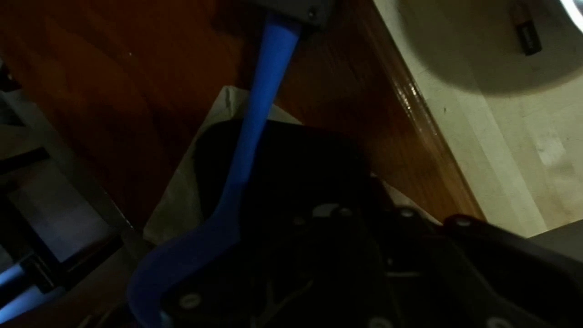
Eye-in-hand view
Prompt: Estimate the distance from the camera to the spot at pixel (44, 86).
1: 43.0 centimeters
2: 16.2 centimeters
3: 26.4 centimeters
4: 70.0 centimeters
Response: 3

Prompt: What distance separates the blue utensil at (261, 90) from the camera?
1: 19.2 centimeters
2: 10.2 centimeters
Response: 1

Prompt: Estimate depth: the spot at pixel (92, 99).
1: 26.0 centimeters
2: 12.4 centimeters
Response: 1

